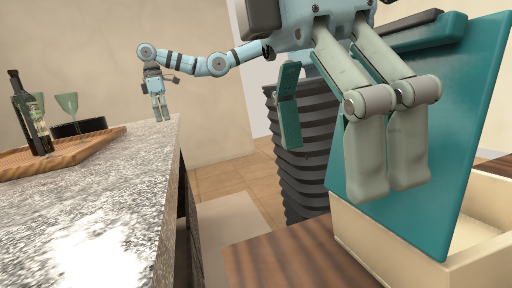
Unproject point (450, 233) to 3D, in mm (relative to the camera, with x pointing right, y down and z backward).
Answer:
(114, 52, -156)

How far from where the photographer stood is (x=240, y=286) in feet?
0.864

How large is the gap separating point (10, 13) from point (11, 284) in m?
3.947

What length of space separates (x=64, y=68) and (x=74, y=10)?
2.206ft

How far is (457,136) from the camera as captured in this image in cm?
15.6

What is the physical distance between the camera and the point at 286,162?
2.875 feet

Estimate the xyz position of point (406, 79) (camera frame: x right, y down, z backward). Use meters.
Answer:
(0.071, -0.031, -0.126)

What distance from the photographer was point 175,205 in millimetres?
485

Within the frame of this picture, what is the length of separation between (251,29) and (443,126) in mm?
133

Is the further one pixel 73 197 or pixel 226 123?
pixel 226 123

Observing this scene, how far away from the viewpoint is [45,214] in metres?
0.420

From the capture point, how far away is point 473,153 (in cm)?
14.9

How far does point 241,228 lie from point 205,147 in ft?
6.425

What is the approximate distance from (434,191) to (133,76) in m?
3.685

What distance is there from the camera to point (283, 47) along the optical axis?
0.605ft

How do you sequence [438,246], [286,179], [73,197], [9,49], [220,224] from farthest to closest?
[9,49]
[220,224]
[286,179]
[73,197]
[438,246]

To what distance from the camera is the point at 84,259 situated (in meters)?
0.271

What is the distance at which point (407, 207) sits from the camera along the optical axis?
18.4 cm

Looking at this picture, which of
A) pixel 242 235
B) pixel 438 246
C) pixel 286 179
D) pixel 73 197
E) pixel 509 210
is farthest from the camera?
pixel 242 235

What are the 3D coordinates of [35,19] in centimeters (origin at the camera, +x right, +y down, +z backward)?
(-247.3, -139.6, -297.9)

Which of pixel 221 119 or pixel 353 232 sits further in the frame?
pixel 221 119

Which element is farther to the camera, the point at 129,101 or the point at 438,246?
the point at 129,101

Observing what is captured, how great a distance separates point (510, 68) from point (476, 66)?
2.945 meters
